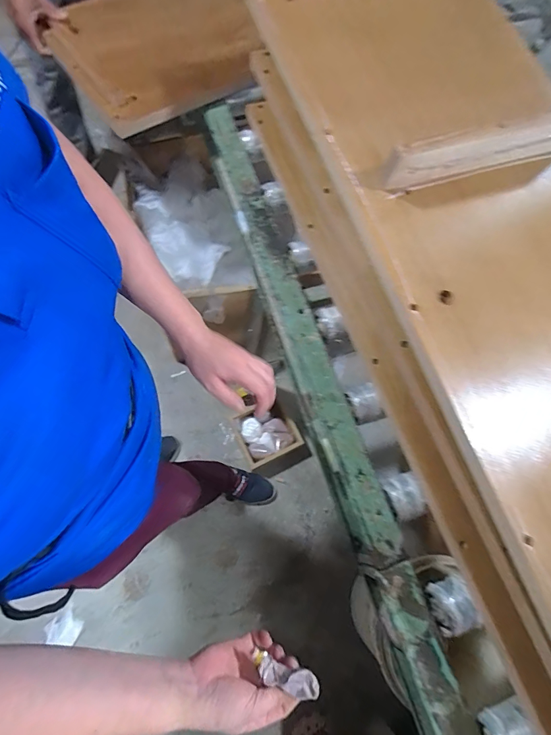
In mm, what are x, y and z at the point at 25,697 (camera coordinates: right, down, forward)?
(-193, 254, 296)

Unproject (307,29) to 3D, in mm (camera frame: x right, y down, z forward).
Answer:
(49, -517, 587)

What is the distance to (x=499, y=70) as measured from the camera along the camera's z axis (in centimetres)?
57.9

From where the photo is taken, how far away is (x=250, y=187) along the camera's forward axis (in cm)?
74.4

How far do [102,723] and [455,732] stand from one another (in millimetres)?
407

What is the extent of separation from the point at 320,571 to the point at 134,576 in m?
0.555

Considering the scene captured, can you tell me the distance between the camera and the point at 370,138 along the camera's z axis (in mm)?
528

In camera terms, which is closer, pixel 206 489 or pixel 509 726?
pixel 509 726

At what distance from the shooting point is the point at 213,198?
113.6cm

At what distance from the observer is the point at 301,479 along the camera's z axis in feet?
4.173

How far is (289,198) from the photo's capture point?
71.6cm

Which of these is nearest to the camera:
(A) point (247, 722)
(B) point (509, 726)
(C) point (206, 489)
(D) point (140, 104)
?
(A) point (247, 722)

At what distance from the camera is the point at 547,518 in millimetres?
405

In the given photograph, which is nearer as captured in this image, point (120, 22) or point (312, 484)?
point (120, 22)

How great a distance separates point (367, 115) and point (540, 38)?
1.253m

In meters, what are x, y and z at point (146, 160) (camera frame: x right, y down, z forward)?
(-0.399, -0.640, 1.187)

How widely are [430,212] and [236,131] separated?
494 mm

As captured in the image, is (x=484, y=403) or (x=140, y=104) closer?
(x=484, y=403)

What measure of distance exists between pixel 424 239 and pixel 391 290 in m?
0.077

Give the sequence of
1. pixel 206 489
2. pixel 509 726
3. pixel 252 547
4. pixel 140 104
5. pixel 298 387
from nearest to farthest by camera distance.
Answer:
pixel 509 726
pixel 298 387
pixel 140 104
pixel 206 489
pixel 252 547

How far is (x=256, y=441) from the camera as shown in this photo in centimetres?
125.7

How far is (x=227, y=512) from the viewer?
47.97 inches

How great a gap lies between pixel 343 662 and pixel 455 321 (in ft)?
3.382
